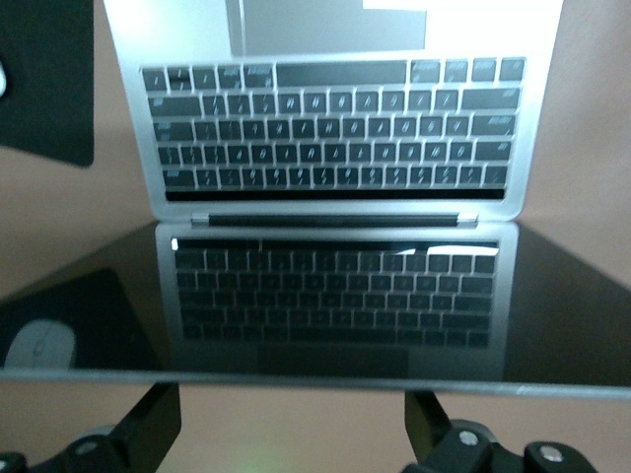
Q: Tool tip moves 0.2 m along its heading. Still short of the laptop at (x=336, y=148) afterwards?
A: nope
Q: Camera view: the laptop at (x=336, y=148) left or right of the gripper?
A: Aligning the TCP with the laptop at (x=336, y=148) requires a shift to the right.
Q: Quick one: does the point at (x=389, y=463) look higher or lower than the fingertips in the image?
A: In the image, the point at (x=389, y=463) appears lower than the fingertips.
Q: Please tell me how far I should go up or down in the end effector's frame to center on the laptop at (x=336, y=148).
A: In gripper coordinates, the vertical correction needed to align with the laptop at (x=336, y=148) is 0.121 m up.
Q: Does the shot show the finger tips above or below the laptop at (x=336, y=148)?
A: The finger tips appear below the laptop at (x=336, y=148) in the shot.
